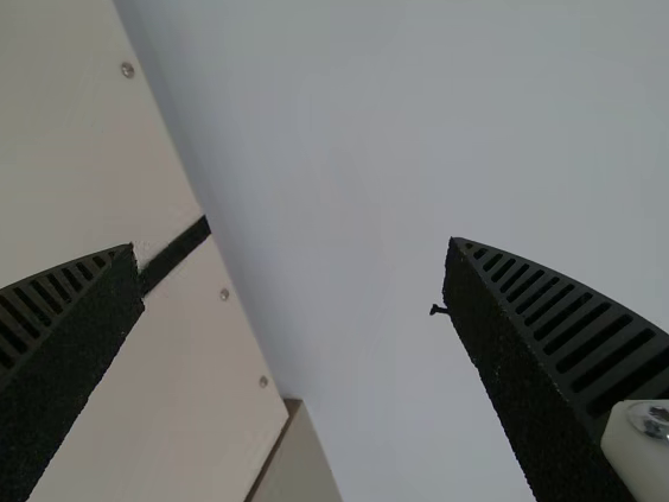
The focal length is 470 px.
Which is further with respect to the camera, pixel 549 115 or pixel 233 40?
pixel 233 40

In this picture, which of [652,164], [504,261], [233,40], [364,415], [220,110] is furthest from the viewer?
[364,415]

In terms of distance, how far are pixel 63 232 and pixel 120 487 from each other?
22.7 centimetres

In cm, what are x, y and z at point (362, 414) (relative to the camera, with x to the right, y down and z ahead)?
(4.1, 24.2, 68.5)

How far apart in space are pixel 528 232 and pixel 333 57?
0.26m

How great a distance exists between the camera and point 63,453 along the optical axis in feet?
1.15

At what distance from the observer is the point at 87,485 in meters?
0.37

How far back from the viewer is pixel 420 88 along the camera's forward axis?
1.425ft

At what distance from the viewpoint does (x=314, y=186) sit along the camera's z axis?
0.52m

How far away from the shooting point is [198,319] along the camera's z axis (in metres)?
0.50

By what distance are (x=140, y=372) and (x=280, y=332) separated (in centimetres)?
24.7

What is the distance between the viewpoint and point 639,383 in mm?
70

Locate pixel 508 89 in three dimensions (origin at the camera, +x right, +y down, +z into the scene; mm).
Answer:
(153, -142, 415)

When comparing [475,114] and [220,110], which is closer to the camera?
[475,114]

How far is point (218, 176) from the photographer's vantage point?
541 mm

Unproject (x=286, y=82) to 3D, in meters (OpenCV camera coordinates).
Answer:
(-0.048, -0.168, 0.466)

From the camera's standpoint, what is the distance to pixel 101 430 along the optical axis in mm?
383

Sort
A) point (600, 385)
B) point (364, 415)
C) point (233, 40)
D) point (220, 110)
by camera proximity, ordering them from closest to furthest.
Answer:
point (600, 385) → point (233, 40) → point (220, 110) → point (364, 415)

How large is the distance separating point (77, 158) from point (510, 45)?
1.232 ft

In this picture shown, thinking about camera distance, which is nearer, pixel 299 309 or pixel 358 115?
pixel 358 115

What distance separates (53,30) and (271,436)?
51.1 cm

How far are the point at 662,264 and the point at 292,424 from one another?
494 mm

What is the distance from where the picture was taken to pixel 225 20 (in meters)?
0.45
